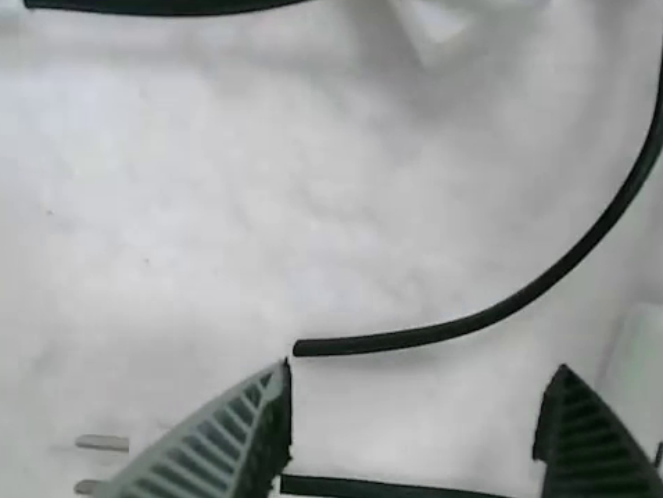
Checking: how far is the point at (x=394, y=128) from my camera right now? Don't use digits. thirteen centimetres
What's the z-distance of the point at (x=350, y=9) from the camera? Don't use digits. thirteen centimetres
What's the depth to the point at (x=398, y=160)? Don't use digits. fourteen centimetres
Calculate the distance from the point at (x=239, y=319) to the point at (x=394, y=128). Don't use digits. six centimetres
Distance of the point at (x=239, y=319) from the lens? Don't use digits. fifteen centimetres
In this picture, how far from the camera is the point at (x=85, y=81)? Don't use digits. thirteen centimetres
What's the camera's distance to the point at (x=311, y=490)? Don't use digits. fifteen centimetres
